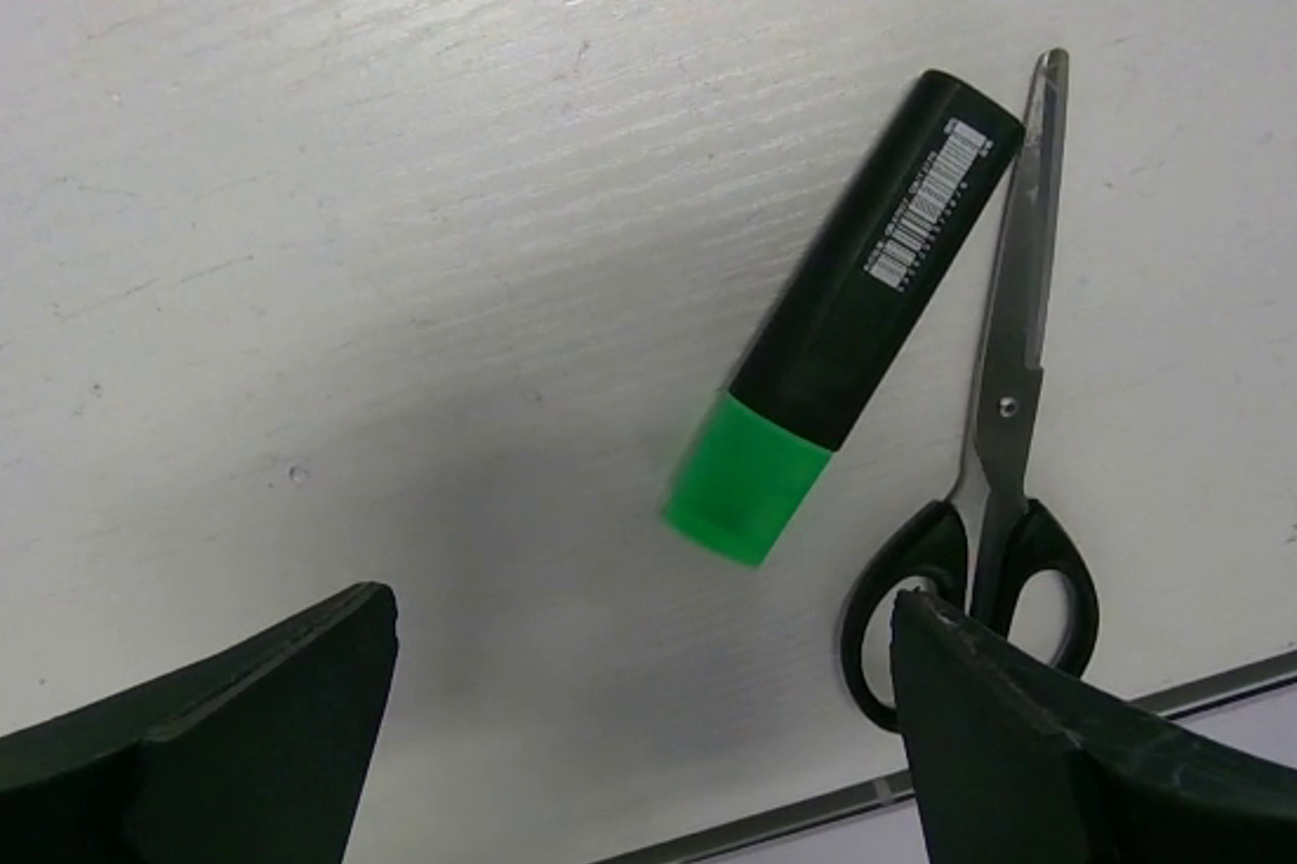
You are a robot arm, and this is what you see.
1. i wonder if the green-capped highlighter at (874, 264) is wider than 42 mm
no
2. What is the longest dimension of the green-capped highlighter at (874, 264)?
Best guess, 103 mm.
